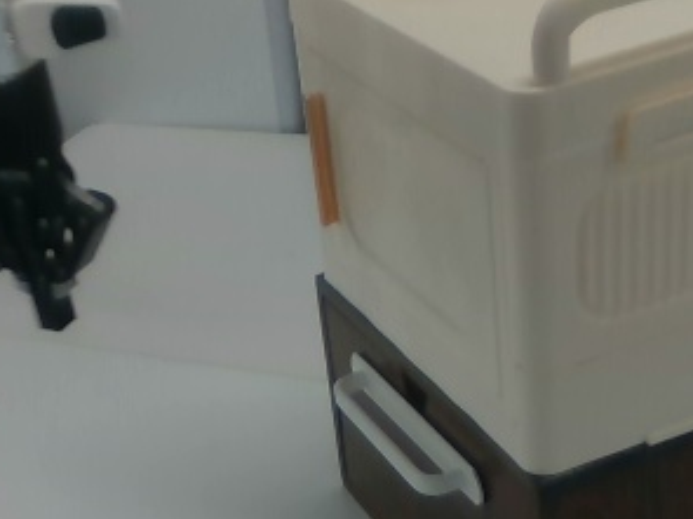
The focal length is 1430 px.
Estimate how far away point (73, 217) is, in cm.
88.8
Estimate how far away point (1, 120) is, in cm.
84.5
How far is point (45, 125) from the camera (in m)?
0.864
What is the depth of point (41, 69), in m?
0.864
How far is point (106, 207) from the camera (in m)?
0.889
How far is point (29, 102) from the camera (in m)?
0.851
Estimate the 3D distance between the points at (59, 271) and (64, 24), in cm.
15.9
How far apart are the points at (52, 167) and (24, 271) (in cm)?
8.5
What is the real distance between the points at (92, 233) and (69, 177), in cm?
3.8
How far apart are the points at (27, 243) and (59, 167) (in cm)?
5.6
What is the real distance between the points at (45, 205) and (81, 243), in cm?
3.2
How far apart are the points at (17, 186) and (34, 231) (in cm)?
2.9
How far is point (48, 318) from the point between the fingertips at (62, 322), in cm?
1.3
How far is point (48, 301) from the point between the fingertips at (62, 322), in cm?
2.6
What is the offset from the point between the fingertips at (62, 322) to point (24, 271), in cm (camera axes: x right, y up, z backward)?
-2.0, 3.1, 3.0
